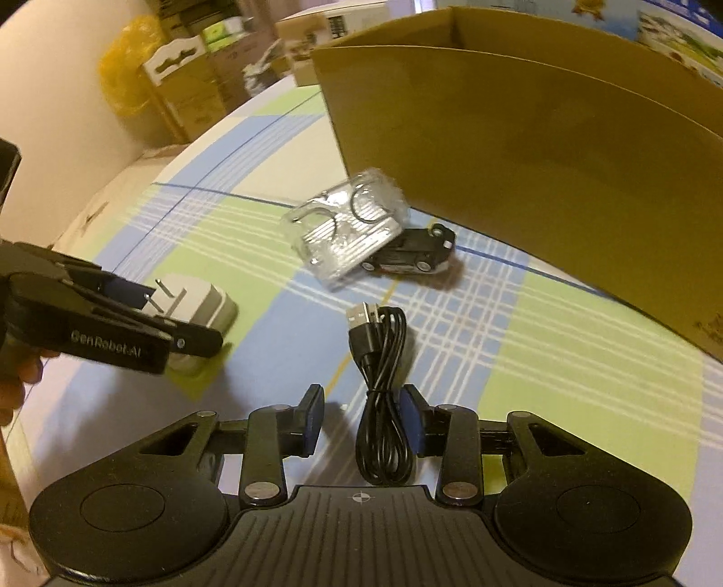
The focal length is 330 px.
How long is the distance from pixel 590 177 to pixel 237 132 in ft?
1.48

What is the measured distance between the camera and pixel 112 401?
0.655 ft

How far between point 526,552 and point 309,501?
0.04 meters

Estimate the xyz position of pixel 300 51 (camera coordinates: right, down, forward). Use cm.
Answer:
(-9.7, -41.5, 41.3)

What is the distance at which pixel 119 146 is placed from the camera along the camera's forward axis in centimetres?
117.8

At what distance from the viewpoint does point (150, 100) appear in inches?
39.98

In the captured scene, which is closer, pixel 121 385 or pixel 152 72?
pixel 121 385

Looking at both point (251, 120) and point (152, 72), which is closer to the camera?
point (251, 120)

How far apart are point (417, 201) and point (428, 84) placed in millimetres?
96

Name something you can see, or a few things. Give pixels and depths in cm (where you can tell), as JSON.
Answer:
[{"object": "cable", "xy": [384, 398]}, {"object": "clear pack", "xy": [346, 230]}, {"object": "box", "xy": [542, 181], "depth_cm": 15.2}]

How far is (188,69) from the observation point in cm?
82.8

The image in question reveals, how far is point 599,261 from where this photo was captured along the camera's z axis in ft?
0.53

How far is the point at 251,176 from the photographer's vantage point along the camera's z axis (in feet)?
1.08

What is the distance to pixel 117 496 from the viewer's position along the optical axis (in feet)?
0.15

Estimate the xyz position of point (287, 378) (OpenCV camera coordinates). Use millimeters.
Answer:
(-42, 38, 189)

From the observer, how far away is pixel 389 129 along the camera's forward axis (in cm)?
19.5

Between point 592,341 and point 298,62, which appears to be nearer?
point 592,341

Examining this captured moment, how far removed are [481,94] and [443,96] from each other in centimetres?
2.3
